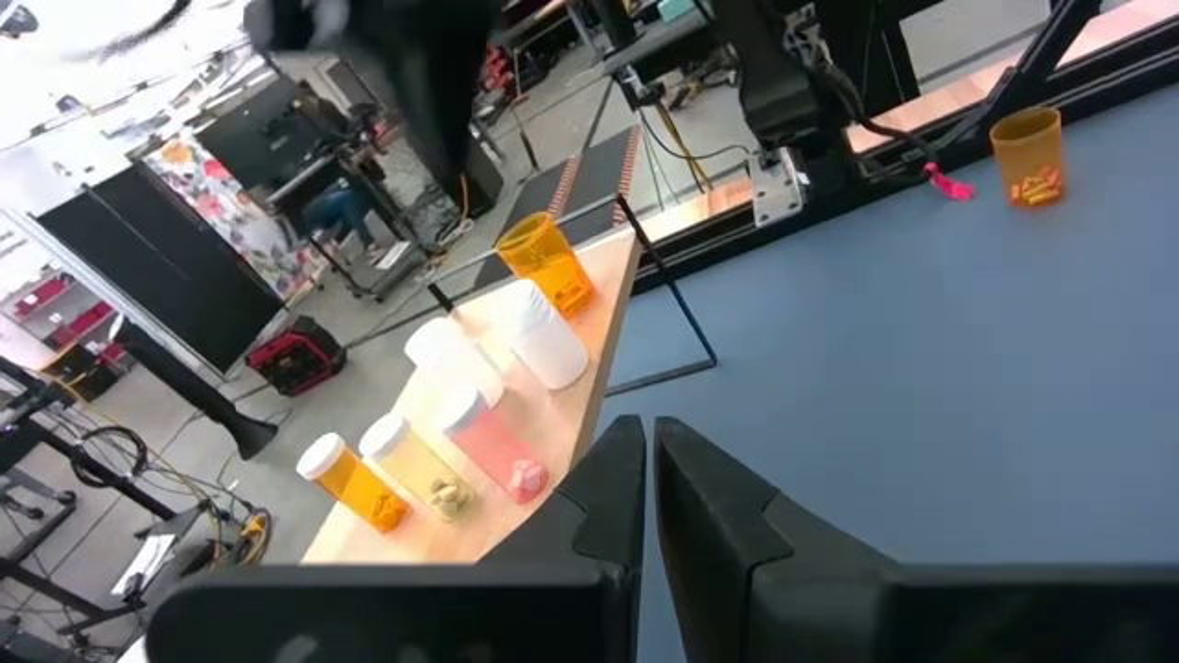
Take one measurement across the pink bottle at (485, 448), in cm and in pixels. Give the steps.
True size ~ 2.2 cm
Edge pixels: (473, 460), (508, 429)
Size in pixels = sqrt((508 - 473)**2 + (460 - 429)**2) = 47 px
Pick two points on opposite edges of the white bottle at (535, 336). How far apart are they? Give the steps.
True size ~ 3.4 cm
Edge pixels: (514, 354), (560, 317)
Size in pixels = sqrt((560 - 514)**2 + (354 - 317)**2) = 59 px
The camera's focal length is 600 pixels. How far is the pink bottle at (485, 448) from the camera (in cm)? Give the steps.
Depth = focal length * true size / size in pixels = 600 * 2.2 / 47 = 28.1 cm
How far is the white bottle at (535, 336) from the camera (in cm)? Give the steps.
Depth = focal length * true size / size in pixels = 600 * 3.4 / 59 = 34.6 cm
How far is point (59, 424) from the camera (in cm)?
260.7
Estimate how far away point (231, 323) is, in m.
3.827
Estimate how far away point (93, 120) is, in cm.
365.8
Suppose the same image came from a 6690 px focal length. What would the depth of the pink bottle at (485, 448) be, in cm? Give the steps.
Depth = focal length * true size / size in pixels = 6690 * 2.2 / 47 = 313.1 cm
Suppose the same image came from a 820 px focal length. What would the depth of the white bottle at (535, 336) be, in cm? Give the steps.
Depth = focal length * true size / size in pixels = 820 * 3.4 / 59 = 47.3 cm
